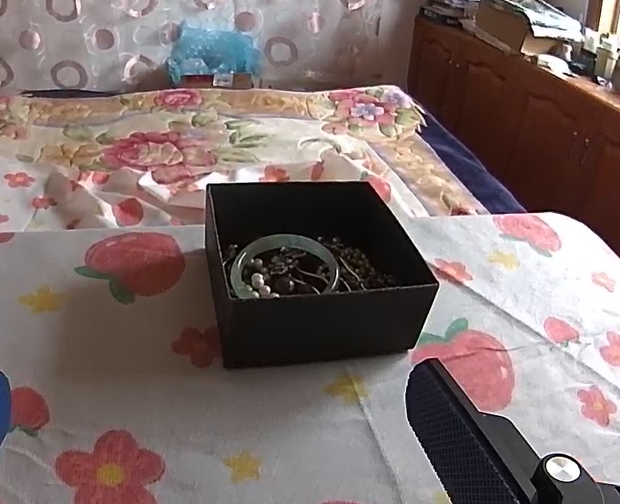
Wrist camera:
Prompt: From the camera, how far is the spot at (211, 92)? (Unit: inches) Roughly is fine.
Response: Roughly 54 in.

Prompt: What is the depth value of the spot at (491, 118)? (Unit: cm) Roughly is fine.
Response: 183 cm, roughly.

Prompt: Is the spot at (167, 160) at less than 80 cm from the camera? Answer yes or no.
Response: No.

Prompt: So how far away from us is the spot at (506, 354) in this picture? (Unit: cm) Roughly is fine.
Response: Somewhere near 33 cm.

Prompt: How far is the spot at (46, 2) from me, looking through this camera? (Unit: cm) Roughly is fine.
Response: Approximately 160 cm.

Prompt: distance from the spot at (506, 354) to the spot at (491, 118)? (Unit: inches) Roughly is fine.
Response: ~67 in

